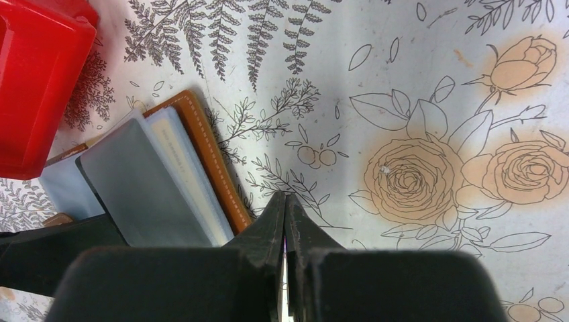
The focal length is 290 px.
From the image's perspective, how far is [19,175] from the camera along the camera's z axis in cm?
17.7

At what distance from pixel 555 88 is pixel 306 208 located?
0.355 feet

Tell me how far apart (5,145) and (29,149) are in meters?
0.01

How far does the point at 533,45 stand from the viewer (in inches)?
3.81

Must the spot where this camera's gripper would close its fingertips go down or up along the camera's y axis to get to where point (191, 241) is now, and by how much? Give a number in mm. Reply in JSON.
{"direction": "down", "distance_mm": 26}

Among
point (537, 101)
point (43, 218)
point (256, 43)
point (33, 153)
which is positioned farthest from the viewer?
point (43, 218)

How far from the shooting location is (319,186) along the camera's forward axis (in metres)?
0.14

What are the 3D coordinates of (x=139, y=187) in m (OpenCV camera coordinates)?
(-0.086, 0.013, 0.168)

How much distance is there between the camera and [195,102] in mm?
147

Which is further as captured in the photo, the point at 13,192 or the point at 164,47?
the point at 13,192

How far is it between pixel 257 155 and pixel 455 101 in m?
0.09

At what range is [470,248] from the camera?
4.97 inches

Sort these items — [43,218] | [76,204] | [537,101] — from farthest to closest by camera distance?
[43,218], [76,204], [537,101]

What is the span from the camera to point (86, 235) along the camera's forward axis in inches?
6.89

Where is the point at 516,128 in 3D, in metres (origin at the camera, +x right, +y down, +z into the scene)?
(0.085, -0.013, 0.106)

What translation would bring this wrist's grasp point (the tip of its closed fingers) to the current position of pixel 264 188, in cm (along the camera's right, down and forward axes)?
(-1.2, -0.5, 0.7)

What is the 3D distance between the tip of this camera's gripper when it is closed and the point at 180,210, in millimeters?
62

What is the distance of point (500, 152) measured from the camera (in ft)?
0.36

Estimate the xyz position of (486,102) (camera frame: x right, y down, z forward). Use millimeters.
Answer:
(74, -23, 107)

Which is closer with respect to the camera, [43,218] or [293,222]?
[293,222]

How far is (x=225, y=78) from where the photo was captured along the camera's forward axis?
0.14 meters

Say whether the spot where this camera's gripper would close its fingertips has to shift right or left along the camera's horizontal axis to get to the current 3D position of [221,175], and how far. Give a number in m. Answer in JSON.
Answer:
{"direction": "left", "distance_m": 0.034}

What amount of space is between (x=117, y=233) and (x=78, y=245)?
22 mm

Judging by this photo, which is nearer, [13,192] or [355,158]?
[355,158]

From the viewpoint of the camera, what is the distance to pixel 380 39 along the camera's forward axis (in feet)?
0.37

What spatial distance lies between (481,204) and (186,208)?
144 mm

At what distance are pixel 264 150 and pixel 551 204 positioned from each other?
12.1 cm
